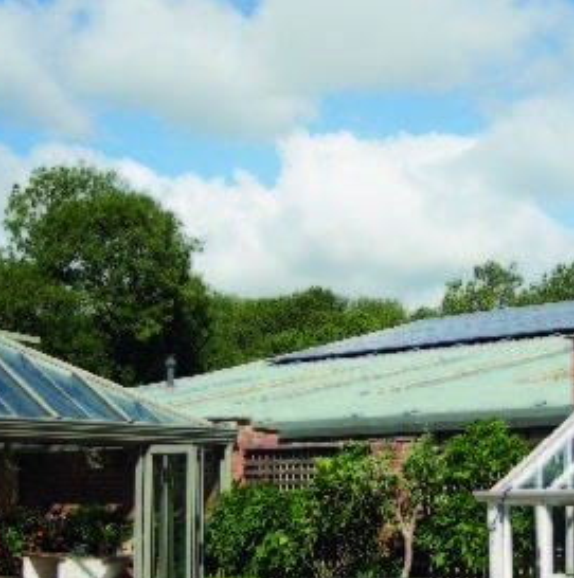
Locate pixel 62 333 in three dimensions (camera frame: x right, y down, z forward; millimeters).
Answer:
(-6687, 1337, 44471)

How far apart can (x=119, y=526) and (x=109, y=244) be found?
88.1ft

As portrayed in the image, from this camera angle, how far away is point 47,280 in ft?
147

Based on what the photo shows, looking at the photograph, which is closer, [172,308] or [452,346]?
[452,346]

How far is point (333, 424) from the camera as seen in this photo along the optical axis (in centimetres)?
1701

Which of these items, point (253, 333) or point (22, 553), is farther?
point (253, 333)

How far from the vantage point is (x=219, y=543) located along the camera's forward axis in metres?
16.2

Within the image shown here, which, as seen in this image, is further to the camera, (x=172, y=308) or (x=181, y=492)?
(x=172, y=308)

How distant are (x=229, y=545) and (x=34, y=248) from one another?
30.9m

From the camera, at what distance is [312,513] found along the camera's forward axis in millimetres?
15265

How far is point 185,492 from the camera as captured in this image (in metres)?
16.1

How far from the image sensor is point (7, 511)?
2081 cm

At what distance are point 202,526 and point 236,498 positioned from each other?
0.56 m

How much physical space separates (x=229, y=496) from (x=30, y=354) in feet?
8.82

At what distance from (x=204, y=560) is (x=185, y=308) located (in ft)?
100

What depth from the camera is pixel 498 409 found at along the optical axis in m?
15.5

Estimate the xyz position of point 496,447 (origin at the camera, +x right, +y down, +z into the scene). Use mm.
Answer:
(2043, 1550, 14213)

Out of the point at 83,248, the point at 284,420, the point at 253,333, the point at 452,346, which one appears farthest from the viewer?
the point at 253,333

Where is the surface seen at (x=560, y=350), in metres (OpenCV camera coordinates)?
(3.78, 0.85, 20.15)

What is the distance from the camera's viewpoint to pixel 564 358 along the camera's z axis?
19.1m

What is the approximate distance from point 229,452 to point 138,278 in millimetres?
29237

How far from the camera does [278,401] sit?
20276 millimetres

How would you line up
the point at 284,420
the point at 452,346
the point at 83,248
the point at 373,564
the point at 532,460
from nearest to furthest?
1. the point at 532,460
2. the point at 373,564
3. the point at 284,420
4. the point at 452,346
5. the point at 83,248
